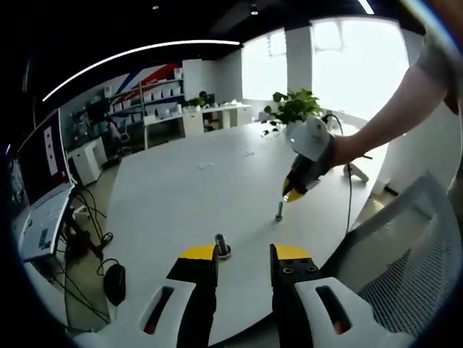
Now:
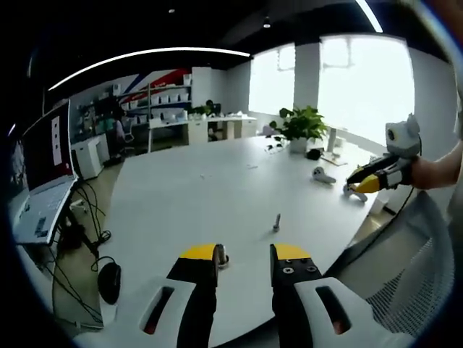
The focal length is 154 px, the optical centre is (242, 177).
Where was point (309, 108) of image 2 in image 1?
[303, 91]
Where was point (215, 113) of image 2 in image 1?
[210, 103]
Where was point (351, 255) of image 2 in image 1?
[355, 237]
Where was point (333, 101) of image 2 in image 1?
[327, 83]
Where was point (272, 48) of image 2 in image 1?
[262, 35]
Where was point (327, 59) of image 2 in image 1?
[319, 43]
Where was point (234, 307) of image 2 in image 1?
[238, 298]
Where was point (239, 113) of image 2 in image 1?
[234, 101]
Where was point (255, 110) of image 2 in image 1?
[249, 97]
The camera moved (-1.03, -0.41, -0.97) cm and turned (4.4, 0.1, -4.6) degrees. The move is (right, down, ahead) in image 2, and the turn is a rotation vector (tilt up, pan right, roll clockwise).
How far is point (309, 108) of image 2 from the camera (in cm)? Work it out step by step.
In image 1: (303, 91)
Lens distortion: too large to triangulate
Depth by eye ≈ 94.6 cm
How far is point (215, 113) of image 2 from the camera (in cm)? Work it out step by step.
In image 1: (210, 103)
Lens distortion: too large to triangulate
Depth by eye ≈ 383.7 cm
